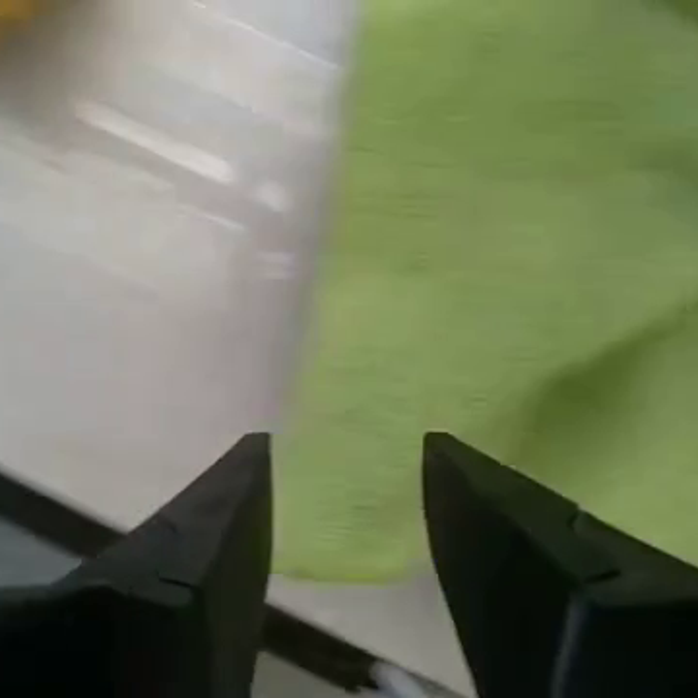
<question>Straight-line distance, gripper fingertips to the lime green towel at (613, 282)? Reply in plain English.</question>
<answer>Approximately 96 mm.</answer>
